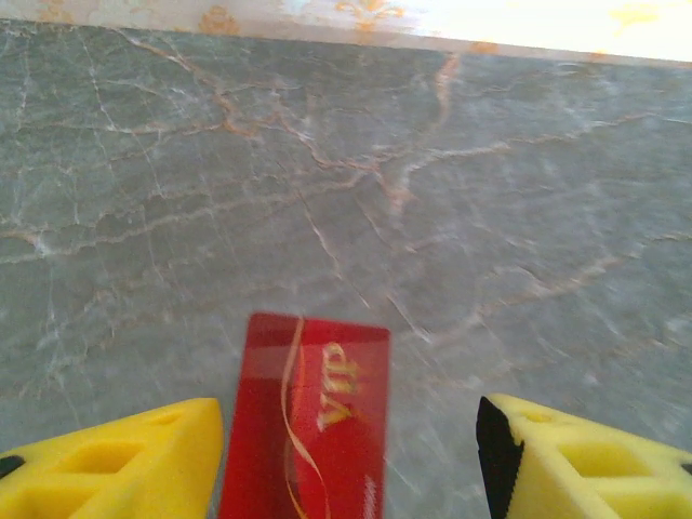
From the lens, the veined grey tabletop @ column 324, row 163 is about 18.3cm away.
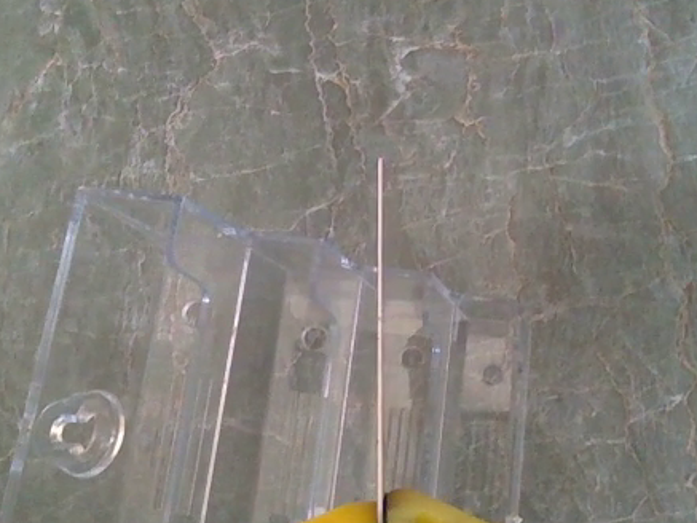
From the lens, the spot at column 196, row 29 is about 26.4cm away.
